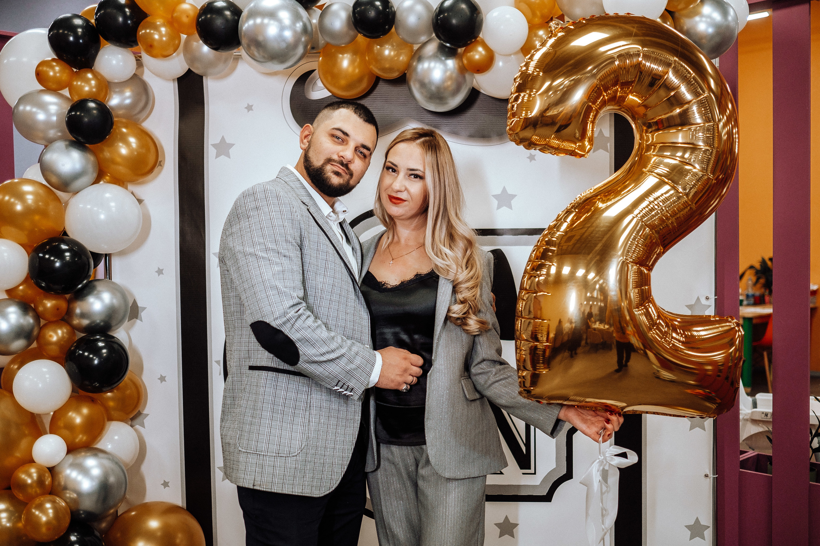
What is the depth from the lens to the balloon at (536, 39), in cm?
245.0
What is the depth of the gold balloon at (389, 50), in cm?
252.0
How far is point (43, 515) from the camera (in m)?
2.079
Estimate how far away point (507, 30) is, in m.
2.312
